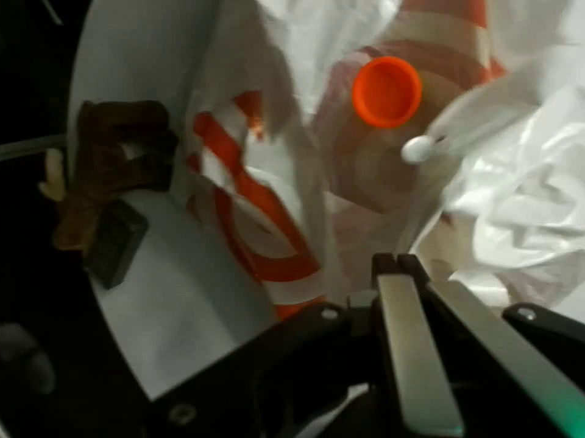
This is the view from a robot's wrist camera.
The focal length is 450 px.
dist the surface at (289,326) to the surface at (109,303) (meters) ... 0.653
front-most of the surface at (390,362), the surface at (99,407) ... surface at (390,362)
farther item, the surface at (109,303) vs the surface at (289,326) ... surface at (109,303)
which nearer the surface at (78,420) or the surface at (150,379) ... surface at (150,379)
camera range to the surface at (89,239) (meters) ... 0.615
